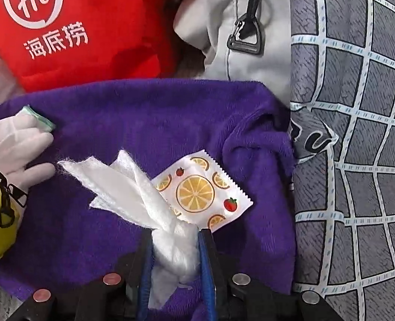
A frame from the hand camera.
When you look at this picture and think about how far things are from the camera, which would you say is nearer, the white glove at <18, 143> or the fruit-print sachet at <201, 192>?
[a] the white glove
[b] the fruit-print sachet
b
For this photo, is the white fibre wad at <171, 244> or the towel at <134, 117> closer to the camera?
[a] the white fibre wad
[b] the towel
a
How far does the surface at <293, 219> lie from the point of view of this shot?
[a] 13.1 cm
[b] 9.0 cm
a
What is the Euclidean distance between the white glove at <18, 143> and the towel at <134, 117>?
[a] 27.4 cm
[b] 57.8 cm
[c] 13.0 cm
c
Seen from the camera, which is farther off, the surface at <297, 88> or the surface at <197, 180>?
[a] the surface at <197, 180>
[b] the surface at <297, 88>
a
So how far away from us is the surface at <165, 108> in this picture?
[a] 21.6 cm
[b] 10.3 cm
a
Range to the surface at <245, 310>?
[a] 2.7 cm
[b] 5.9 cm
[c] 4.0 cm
b
